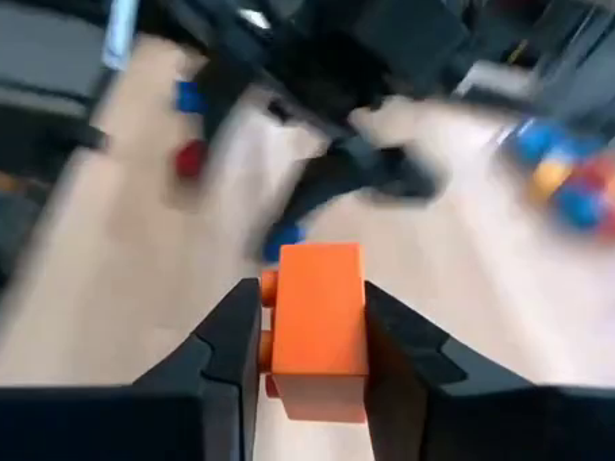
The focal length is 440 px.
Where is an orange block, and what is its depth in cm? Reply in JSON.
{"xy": [321, 341], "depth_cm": 8.5}
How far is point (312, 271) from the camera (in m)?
0.095
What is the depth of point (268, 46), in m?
0.220
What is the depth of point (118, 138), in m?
0.451
